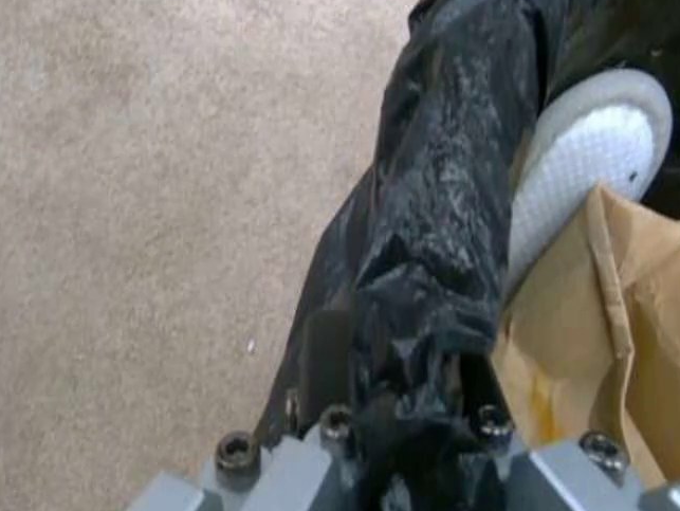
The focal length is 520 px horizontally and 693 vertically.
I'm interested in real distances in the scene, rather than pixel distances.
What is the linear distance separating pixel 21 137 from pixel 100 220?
9.4cm

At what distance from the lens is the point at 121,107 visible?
1.635 ft

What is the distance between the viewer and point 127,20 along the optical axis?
54.6 cm

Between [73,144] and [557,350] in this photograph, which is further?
[73,144]

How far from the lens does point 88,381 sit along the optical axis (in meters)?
0.38

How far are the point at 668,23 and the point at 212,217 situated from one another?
0.38 m

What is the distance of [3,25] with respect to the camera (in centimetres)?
49.9

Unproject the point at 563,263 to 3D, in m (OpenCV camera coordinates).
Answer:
(0.078, 0.002, 0.183)

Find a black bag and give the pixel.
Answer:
(441, 238)

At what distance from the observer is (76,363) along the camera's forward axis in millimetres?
387

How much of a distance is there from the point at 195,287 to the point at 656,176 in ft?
1.14

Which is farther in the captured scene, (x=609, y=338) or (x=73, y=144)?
(x=73, y=144)

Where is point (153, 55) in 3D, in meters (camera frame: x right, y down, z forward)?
(-0.191, -0.153, 0.538)

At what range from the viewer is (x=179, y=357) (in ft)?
1.35

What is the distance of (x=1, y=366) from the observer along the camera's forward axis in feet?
1.22

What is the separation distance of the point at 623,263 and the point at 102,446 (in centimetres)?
34.5

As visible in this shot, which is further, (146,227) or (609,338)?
(146,227)

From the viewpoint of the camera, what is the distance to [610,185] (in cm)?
18.4
